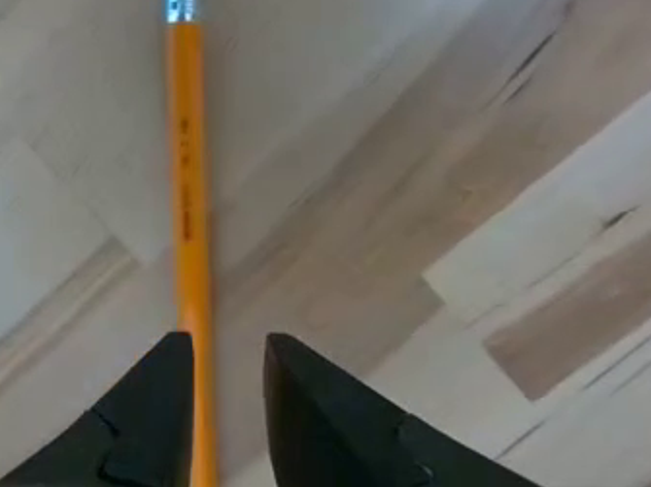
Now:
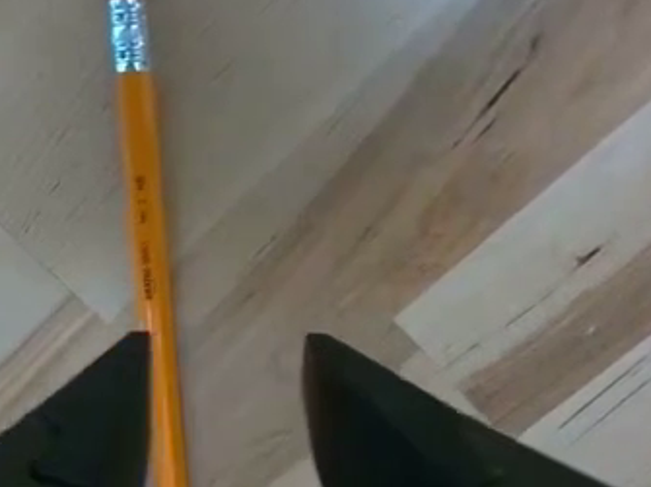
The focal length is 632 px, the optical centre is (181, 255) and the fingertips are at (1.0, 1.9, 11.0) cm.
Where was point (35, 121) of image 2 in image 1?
[89, 67]
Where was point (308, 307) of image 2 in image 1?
[337, 259]
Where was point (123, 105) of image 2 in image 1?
[172, 54]
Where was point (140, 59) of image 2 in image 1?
[191, 10]
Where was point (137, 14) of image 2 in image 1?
out of view
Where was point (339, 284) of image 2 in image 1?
[368, 238]
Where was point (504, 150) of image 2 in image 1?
[535, 111]
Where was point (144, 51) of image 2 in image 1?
[195, 3]
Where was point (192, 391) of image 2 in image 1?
[224, 337]
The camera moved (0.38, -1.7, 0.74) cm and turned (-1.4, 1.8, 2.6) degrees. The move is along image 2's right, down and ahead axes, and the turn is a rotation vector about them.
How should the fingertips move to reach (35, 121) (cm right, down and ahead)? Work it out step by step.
Same point in image 1: (89, 67)
Lens distortion: small
Without the rotation = (89, 67) rotated by (1.4, -1.8, -2.6) degrees = (59, 54)
Disparity in y = 54 - 121 = -67 px
Pixels from centre = 54 - 255 = -201 px
Depth = (focal length × move down - pixels from centre × move ahead) / disparity = (632 × (-1.7) - (-201) × 0.74) / (-67) = (-1074.4 - (-148.74)) / (-67) = -925.66 / (-67) = 13.8 cm
Right of the camera = (x - centre x) × depth / focal length = (35 - 181) × 13.8 / 632 = -3.2 cm
Down from the camera = (y - centre y) × depth / focal length = (121 - 255) × 13.8 / 632 = -2.9 cm
From the fingertips = (right, down, depth) - fingertips = (-3.2, -2.9, 13.8) - (1.0, 1.9, 11.0) = (-4.2, -4.8, 2.8) cm
If I closed now, would that point be between the fingertips? no
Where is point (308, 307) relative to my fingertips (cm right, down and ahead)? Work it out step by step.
Same point in image 1: (337, 259)
Lens distortion: small
Without the rotation = (337, 259) rotated by (1.4, -1.8, -2.6) degrees = (316, 237)
Disparity in y = 237 - 307 = -70 px
Pixels from centre = 237 - 255 = -18 px
Depth = (focal length × move down - pixels from centre × move ahead) / disparity = (632 × (-1.7) - (-18) × 0.74) / (-70) = (-1074.4 - (-13.32)) / (-70) = -1061.08 / (-70) = 15.2 cm
Right of the camera = (x - centre x) × depth / focal length = (308 - 181) × 15.2 / 632 = 3.1 cm
Down from the camera = (y - centre y) × depth / focal length = (307 - 255) × 15.2 / 632 = 1.3 cm
From the fingertips = (right, down, depth) - fingertips = (3.1, 1.3, 15.2) - (1.0, 1.9, 11.0) = (2.1, -0.6, 4.2) cm
If I closed now, would that point be between the fingertips? no
